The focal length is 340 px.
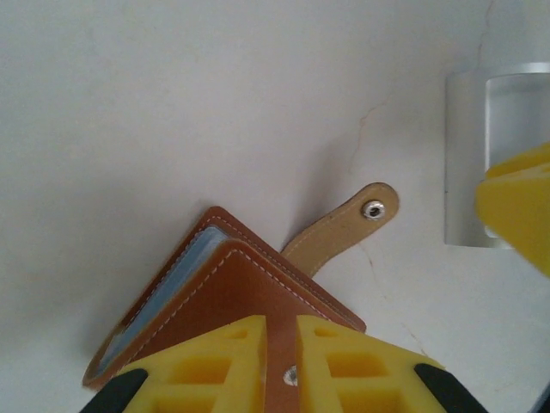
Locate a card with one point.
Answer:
[182, 274]

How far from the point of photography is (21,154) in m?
0.110

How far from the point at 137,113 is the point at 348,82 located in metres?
0.105

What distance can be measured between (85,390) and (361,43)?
0.197m

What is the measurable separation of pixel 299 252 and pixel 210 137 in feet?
0.209

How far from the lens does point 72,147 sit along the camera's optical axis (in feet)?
0.383

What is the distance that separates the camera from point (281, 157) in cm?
15.5

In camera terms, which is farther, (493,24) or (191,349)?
(493,24)

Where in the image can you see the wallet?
(259,285)

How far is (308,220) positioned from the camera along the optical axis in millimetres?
163

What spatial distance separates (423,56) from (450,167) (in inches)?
2.71

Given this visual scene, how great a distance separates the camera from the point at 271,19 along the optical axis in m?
0.152

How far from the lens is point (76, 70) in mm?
117

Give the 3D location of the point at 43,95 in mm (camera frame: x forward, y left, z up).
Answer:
(112, 78, 37)

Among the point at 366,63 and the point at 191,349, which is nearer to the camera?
the point at 191,349

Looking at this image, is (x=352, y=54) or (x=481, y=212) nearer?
(x=481, y=212)

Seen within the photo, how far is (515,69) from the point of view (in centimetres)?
18.9

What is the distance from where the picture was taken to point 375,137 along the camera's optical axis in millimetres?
182

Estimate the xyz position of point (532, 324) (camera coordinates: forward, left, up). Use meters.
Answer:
(0.260, -0.200, -0.092)
